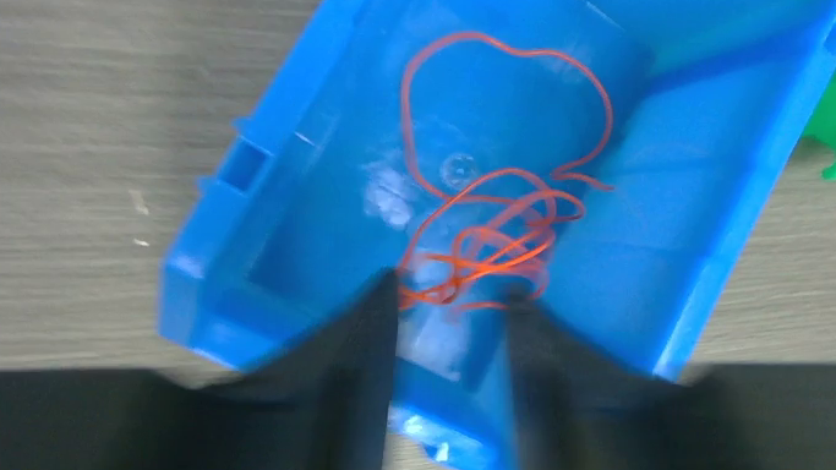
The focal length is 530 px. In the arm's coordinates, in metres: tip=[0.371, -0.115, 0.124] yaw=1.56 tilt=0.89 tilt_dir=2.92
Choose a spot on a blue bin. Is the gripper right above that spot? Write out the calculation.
Blue bin: at (708, 18)
Spot straight below the gripper: (397, 262)
Gap right in the picture ≈ 0.133 m
Gap up in the picture ≈ 0.110 m
Picture right, in the arm's axes = (cos(yaw), sin(yaw)) = (cos(1.56), sin(1.56)) = (0.011, 1.000)
Picture up, in the arm's axes = (-sin(yaw), cos(yaw)) = (-1.000, 0.011)
Move = gap right × picture right + gap up × picture up = 0.133 × (0.011, 1.000) + 0.110 × (-1.000, 0.011) = (-0.109, 0.134) m
Goal = tip + move = (0.371, -0.115) + (-0.109, 0.134) = (0.262, 0.019) m
Distance to move = √((-0.109)² + 0.134²) = 0.173 m
Lined up (within 0.02 m)? 0.173 ≥ 0.02, so no
